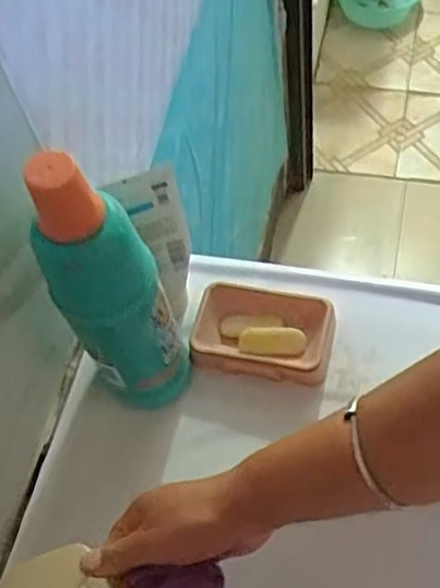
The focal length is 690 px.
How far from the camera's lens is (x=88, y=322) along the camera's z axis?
494 mm

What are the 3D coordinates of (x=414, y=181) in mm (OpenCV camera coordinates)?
(447, -253, 1615)

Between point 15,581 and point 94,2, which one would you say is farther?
point 94,2

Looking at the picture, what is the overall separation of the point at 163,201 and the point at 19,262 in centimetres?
11.7

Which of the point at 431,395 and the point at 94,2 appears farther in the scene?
the point at 94,2

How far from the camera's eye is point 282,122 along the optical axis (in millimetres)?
1418

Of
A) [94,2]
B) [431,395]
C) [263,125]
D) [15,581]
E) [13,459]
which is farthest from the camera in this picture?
[263,125]

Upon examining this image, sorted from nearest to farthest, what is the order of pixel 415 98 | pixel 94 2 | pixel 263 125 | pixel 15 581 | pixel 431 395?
pixel 431 395, pixel 15 581, pixel 94 2, pixel 263 125, pixel 415 98

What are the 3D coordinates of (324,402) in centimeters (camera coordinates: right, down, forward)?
(9.1, 9.4, 59.3)

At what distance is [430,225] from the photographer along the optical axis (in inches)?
62.06

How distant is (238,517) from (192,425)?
20.1 centimetres

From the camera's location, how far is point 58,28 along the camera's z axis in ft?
1.846

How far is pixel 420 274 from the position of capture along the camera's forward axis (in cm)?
158.5

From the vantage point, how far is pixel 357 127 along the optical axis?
173.5 centimetres

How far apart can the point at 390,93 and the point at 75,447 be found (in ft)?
4.829

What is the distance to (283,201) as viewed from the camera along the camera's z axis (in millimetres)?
1588

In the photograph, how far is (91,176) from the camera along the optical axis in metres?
0.650

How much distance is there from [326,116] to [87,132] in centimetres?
121.1

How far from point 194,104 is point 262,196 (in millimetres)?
573

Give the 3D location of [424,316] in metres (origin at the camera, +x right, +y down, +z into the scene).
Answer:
(0.185, 0.020, 0.618)

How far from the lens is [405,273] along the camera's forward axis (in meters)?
1.599

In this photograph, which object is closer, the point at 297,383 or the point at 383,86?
the point at 297,383

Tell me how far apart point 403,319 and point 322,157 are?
44.69 inches
